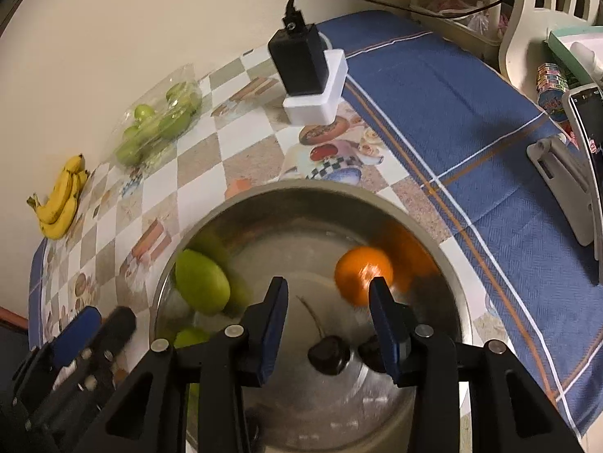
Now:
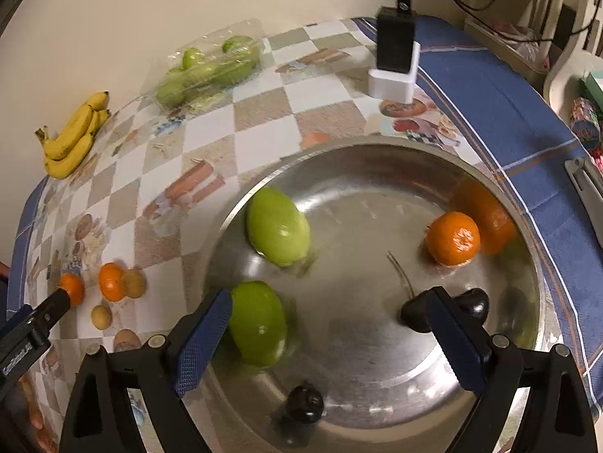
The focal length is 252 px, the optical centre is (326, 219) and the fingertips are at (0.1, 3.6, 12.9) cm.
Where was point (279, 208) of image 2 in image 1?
[198, 267]
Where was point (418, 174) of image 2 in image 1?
[325, 210]
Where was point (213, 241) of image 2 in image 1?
[157, 300]
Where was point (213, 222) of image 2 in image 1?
[157, 283]
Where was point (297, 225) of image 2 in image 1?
[215, 281]
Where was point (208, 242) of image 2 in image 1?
[154, 300]
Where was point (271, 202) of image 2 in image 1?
[191, 263]
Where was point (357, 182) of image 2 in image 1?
[272, 226]
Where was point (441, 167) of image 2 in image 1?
[344, 201]
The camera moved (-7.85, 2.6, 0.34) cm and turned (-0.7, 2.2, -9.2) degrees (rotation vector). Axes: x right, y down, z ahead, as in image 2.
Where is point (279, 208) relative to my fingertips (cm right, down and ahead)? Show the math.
Same point in image 1: (198, 267)
Lens distortion: too large to triangulate
Estimated depth ≈ 15.9 cm
Right of the camera = (x − centre x) × depth / focal length = (279 − 326) × 15.9 / 252 = -3.0 cm
Down from the camera = (y − centre y) × depth / focal length = (208 − 219) × 15.9 / 252 = -0.7 cm
Offset = (right, down, depth) − fingertips = (-3.0, -0.7, 15.9) − (0.1, 3.6, 12.9) = (-3.1, -4.3, 3.0) cm
Between the fingers? no
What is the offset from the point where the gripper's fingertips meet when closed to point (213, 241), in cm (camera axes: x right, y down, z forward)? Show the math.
Same point in image 1: (157, 300)
Lens distortion: too large to triangulate
Estimated depth ≈ 16.0 cm
Right of the camera ≈ -7.7 cm
Down from the camera ≈ 1.5 cm
Offset = (right, down, depth) − fingertips = (-7.7, 1.5, 16.0) − (0.1, 3.6, 12.9) = (-7.8, -2.1, 3.1) cm
Between the fingers? no
